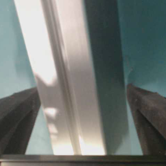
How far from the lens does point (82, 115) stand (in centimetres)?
12.1

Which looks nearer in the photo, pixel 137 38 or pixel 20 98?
pixel 20 98

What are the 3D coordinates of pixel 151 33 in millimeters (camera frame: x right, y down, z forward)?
(47, -34, 156)

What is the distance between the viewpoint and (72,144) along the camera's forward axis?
127 mm

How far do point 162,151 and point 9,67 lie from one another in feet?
0.39

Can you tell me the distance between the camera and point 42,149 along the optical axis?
0.635 feet

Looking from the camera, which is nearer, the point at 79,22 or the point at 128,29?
the point at 79,22

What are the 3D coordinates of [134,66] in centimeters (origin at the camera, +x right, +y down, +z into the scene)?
(3.7, -1.2, 16.4)

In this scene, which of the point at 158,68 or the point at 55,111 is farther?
the point at 158,68

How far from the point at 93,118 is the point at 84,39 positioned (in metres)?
0.05

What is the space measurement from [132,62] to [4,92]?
100mm

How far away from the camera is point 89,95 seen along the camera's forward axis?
0.12 m

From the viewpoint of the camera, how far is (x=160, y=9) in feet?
0.49

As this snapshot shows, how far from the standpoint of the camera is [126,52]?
16.0cm

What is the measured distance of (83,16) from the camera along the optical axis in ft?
0.29

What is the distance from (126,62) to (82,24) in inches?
3.17

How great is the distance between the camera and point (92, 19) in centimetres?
10.5
